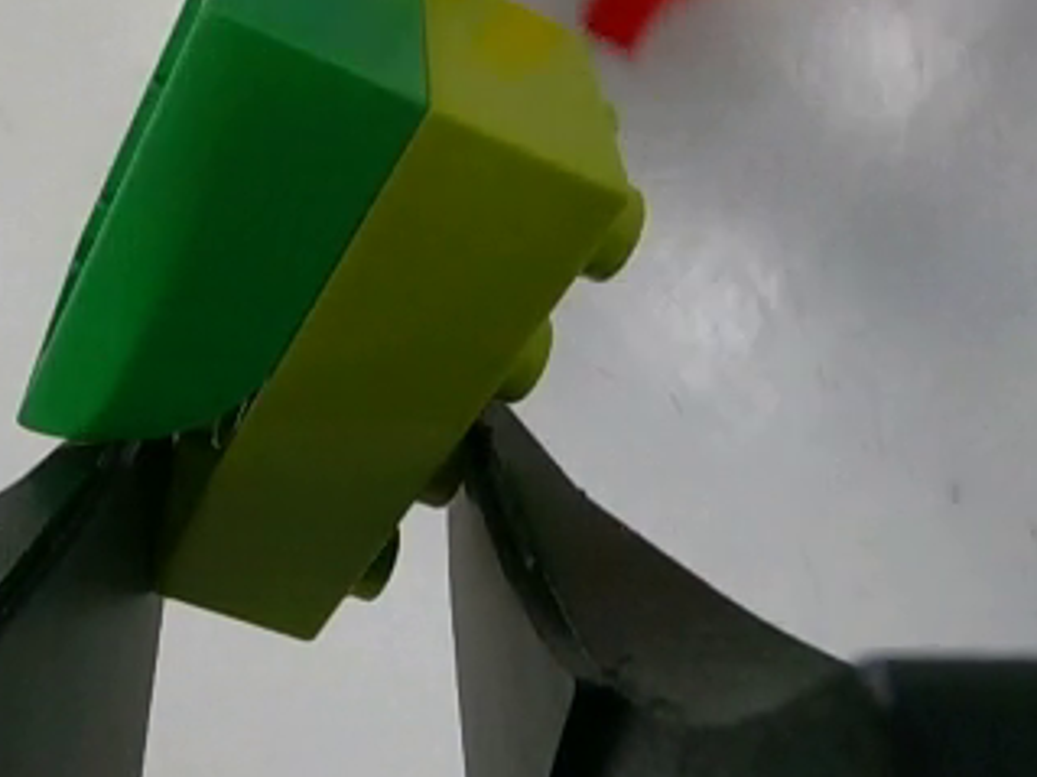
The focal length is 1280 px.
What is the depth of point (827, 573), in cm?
22.8
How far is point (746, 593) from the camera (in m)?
0.23
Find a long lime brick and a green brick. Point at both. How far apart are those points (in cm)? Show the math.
Long lime brick: pixel (508, 199), depth: about 10.2 cm
Green brick: pixel (284, 102), depth: about 9.9 cm
Gap across the image: about 1.9 cm
Depth gap = 10.2 - 9.9 = 0.3 cm
Straight-line distance = sqrt(gap across the image^2 + depth gap^2) = sqrt(1.9^2 + 0.3^2) = 1.9 cm
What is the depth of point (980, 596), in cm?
22.4
